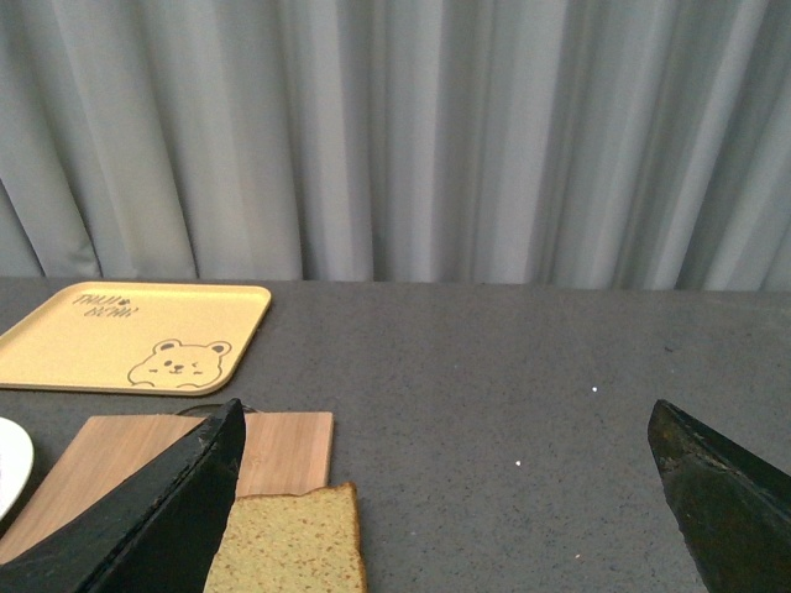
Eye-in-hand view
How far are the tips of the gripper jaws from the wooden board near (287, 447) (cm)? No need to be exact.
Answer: about 38 cm
